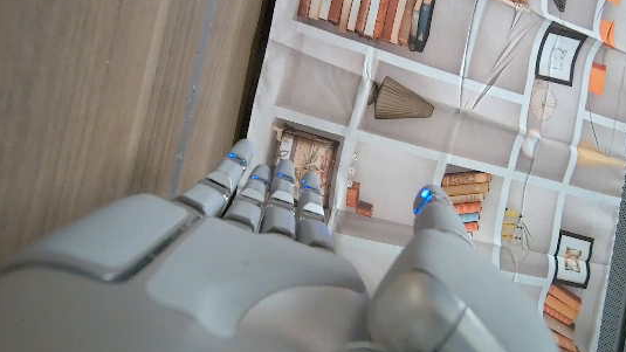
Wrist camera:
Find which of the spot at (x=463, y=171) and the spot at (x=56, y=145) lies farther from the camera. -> the spot at (x=463, y=171)
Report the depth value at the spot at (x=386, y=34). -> 488 mm
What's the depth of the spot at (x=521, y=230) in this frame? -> 538 mm
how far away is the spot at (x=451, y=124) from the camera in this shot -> 514 mm
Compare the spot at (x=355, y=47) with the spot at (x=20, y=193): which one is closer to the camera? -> the spot at (x=20, y=193)
